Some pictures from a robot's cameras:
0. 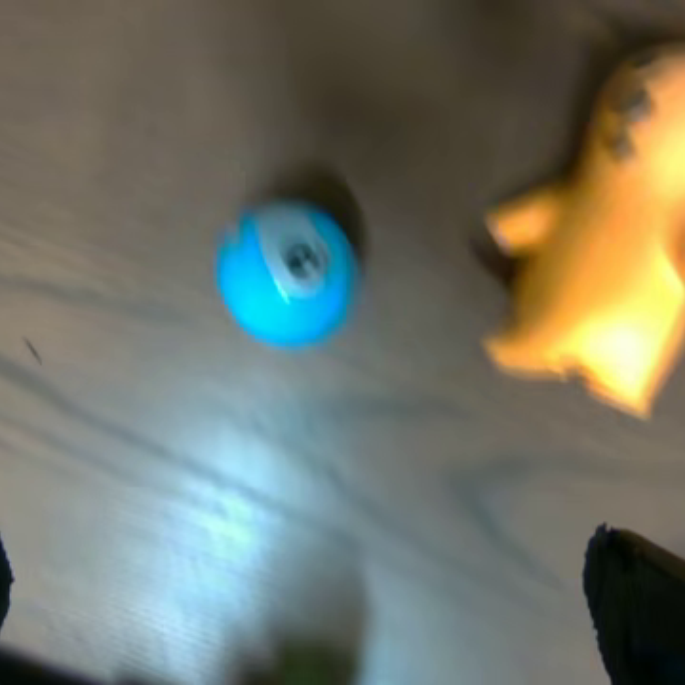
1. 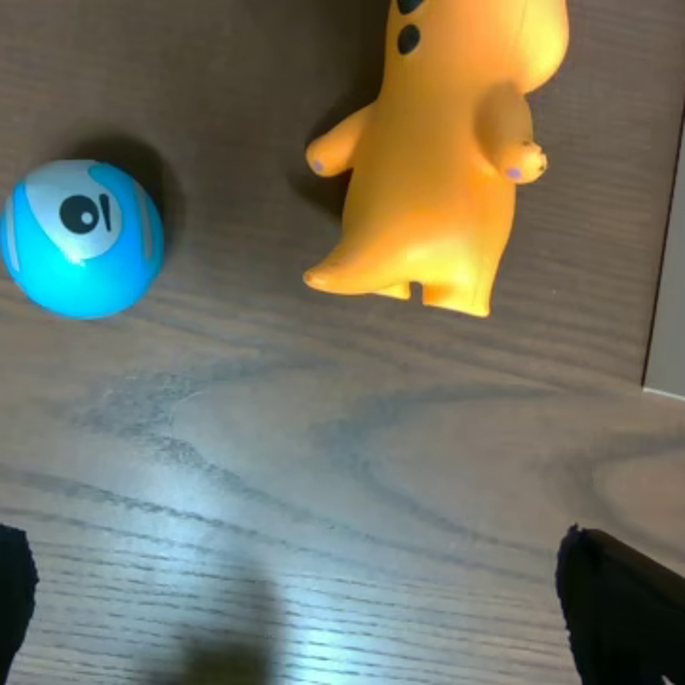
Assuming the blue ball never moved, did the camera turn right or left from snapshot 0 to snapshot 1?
right
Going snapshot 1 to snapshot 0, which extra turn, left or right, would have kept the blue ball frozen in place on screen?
right
